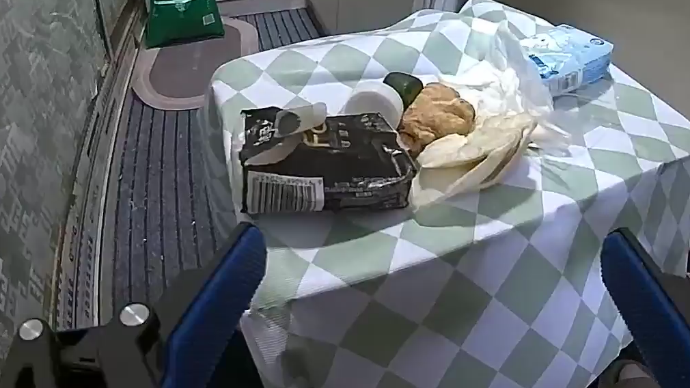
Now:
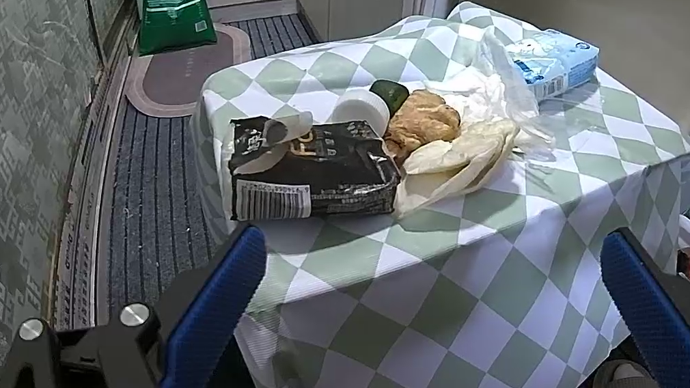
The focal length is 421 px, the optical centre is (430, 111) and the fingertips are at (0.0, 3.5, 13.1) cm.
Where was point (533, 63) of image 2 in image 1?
[547, 58]
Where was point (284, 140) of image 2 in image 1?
[297, 131]
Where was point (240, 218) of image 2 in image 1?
[250, 211]
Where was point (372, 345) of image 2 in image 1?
[383, 343]
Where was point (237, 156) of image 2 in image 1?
[248, 147]
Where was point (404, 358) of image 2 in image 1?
[415, 356]
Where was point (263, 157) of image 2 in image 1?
[274, 148]
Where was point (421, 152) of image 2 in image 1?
[437, 146]
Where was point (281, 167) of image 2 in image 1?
[293, 158]
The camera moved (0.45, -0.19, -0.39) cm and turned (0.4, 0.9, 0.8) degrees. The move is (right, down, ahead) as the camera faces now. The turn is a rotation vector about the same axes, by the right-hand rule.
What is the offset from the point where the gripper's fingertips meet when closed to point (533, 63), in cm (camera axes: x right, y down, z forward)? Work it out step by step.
Same point in image 1: (547, 58)
Lens distortion: small
Without the rotation = (547, 58) rotated by (-0.4, -0.9, -0.8) degrees = (539, 60)
Shift in x = 539 - 533 = 6 px, too small to triangulate
Estimated depth: about 28.5 cm
Right of the camera = (x - centre x) * depth / focal length = (533 - 430) * 28.5 / 421 = 7.0 cm
Down from the camera = (y - centre y) * depth / focal length = (63 - 111) * 28.5 / 421 = -3.2 cm
From the fingertips = (right, down, depth) - fingertips = (7.0, -3.2, 28.5) - (0.0, 3.5, 13.1) = (7.0, -6.7, 15.4) cm
Is that point where the fingertips would close? no
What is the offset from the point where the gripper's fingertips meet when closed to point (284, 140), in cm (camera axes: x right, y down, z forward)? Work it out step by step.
Same point in image 1: (297, 131)
Lens distortion: small
Without the rotation = (297, 131) rotated by (-0.4, -0.9, -0.8) degrees = (290, 136)
Shift in x = 290 - 284 = 6 px, too small to triangulate
Estimated depth: about 16.7 cm
Right of the camera: about -6.0 cm
Down from the camera: about 1.2 cm
From the fingertips = (right, down, depth) - fingertips = (-6.0, 1.2, 16.7) - (0.0, 3.5, 13.1) = (-6.0, -2.3, 3.6) cm
Is that point where the fingertips would close? no
